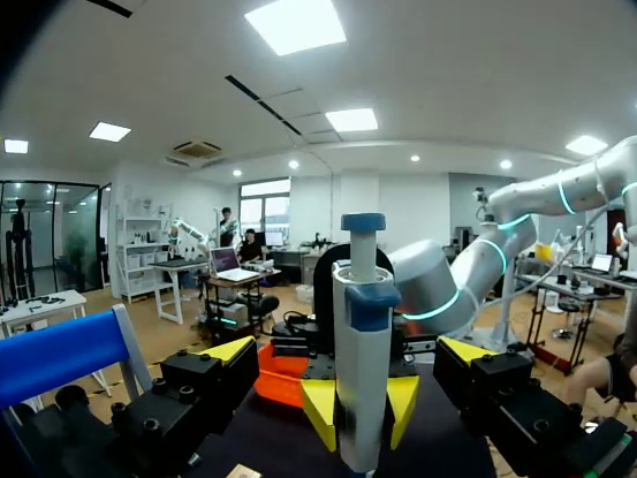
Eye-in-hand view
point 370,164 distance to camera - 472 centimetres.
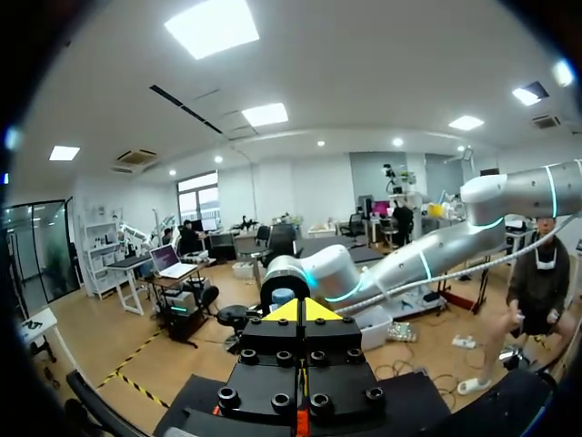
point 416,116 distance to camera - 251 centimetres.
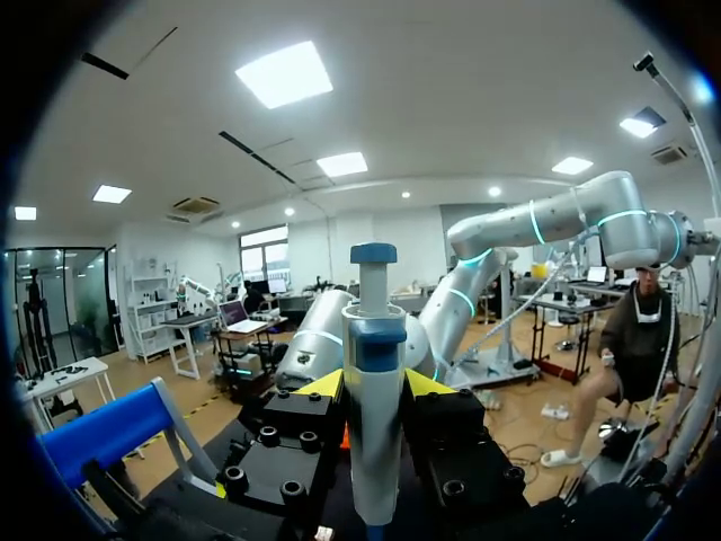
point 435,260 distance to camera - 525 centimetres.
